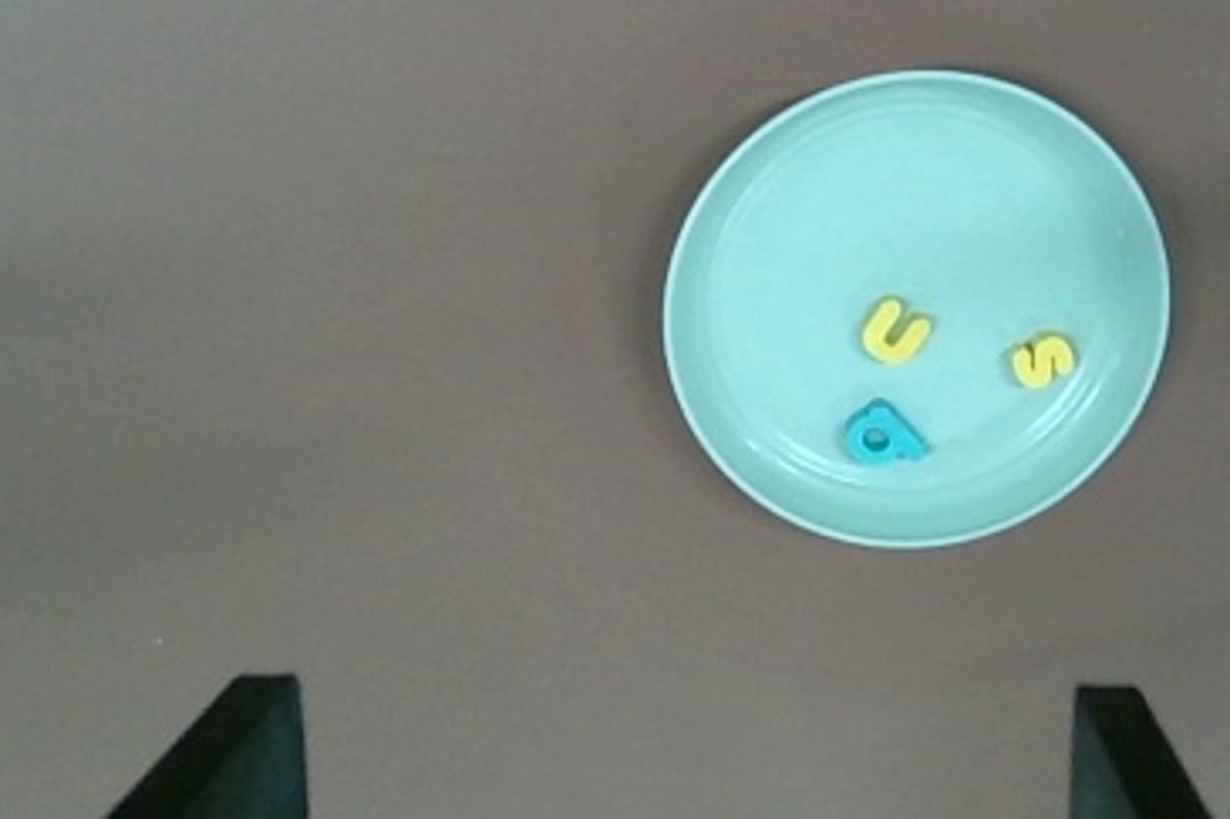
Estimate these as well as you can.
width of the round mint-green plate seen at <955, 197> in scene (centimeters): 19.7
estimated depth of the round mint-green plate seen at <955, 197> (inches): 20.3
